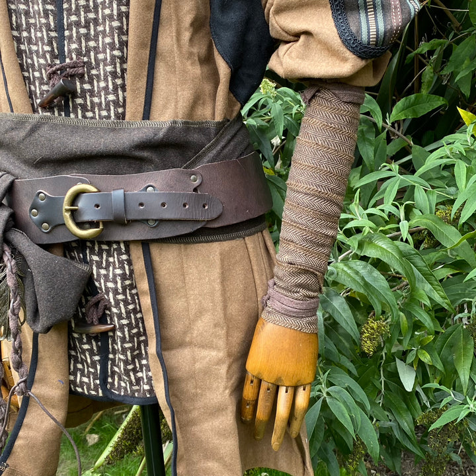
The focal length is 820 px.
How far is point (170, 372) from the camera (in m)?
1.12
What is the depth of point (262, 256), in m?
1.17
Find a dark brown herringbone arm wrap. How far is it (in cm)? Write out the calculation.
Location: (314, 201)
Edge pixels: (286, 326), (340, 84)
Size in pixels = sqrt((340 - 286)^2 + (326 - 84)^2) = 248 px
Real size: about 32.4 cm
Distance = focal length * real size / size in pixels = 820 * 32.4 / 248 = 107.1 cm
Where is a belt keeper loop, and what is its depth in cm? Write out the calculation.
Location: (118, 206)
Edge pixels: (118, 188), (119, 223)
Size in pixels = sqrt((119 - 118)^2 + (223 - 188)^2) = 35 px
Real size: about 4.4 cm
Distance = focal length * real size / size in pixels = 820 * 4.4 / 35 = 103.1 cm
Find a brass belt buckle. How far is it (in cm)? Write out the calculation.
Location: (73, 207)
Edge pixels: (73, 185), (83, 238)
Size in pixels = sqrt((83 - 73)^2 + (238 - 185)^2) = 54 px
Real size: about 7.0 cm
Distance = focal length * real size / size in pixels = 820 * 7.0 / 54 = 106.3 cm
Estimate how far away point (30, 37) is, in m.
1.06
